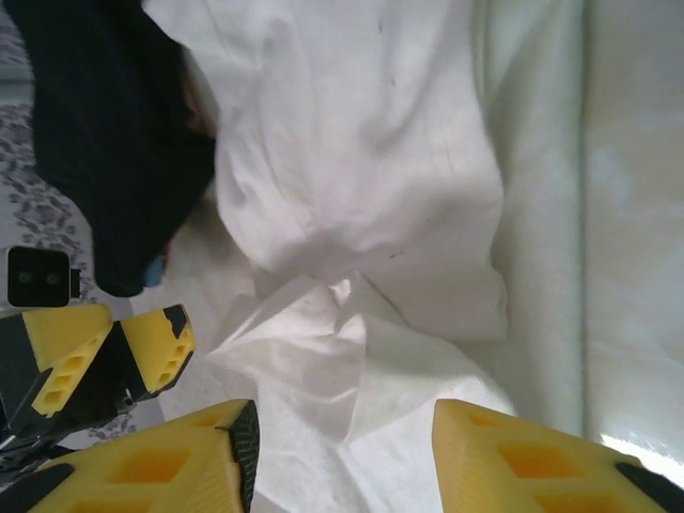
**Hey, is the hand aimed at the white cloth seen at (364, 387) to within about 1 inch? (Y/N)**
N

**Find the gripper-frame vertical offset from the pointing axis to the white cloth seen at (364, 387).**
down: 4.1 cm

